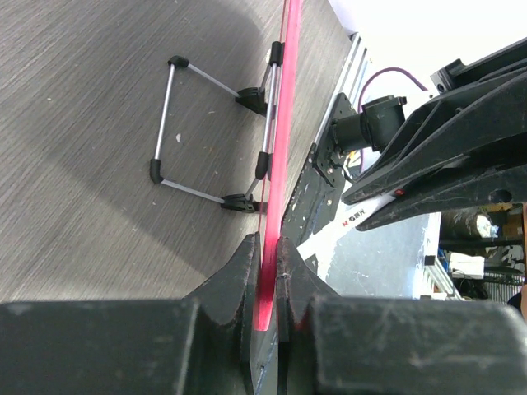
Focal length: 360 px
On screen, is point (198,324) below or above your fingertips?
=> Below
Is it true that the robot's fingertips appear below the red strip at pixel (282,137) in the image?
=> Yes
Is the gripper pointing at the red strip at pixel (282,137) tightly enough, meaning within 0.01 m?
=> No
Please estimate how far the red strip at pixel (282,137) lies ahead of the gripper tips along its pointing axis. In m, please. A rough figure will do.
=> Roughly 0.04 m
